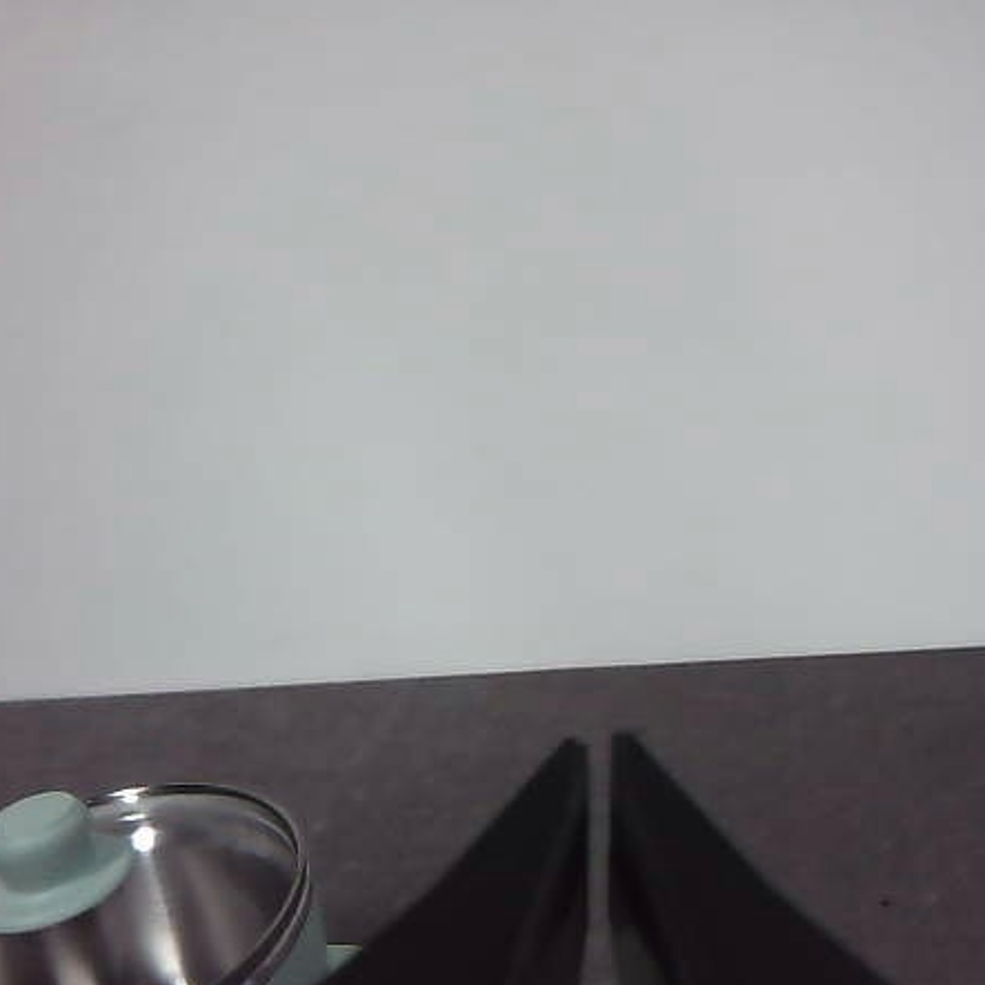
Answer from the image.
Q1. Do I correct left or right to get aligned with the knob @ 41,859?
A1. Left

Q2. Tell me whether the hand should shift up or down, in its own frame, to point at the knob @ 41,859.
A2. Down

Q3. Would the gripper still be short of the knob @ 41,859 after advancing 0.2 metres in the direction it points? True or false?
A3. False

